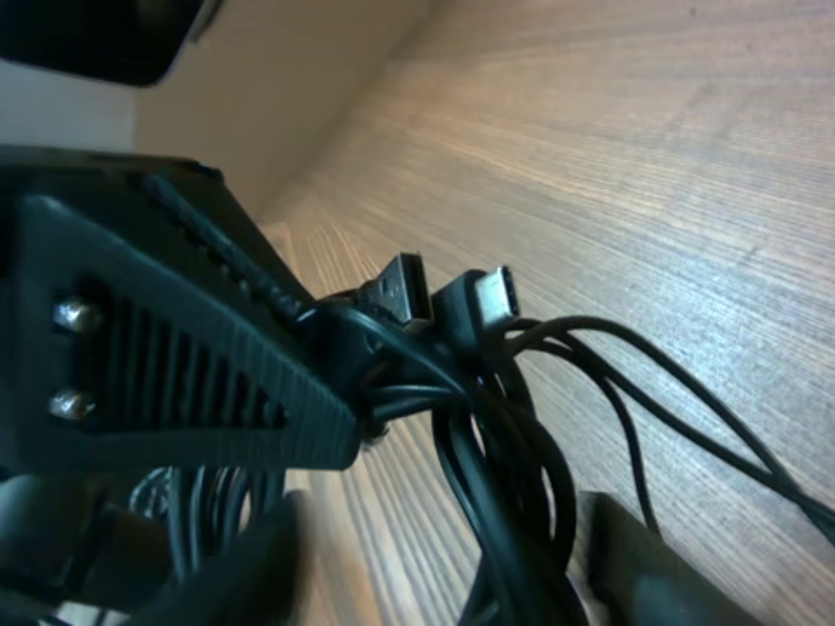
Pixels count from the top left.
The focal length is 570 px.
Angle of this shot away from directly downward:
59°
